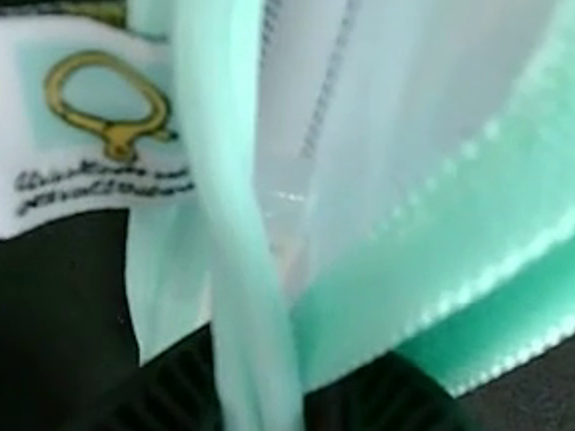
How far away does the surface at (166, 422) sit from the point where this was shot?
I'd say 10.8 cm.
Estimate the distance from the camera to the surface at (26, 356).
Somewhere near 25.0 cm.
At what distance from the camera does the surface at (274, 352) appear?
I'd say 12.0 cm.
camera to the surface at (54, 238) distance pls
Close to 25.3 cm.
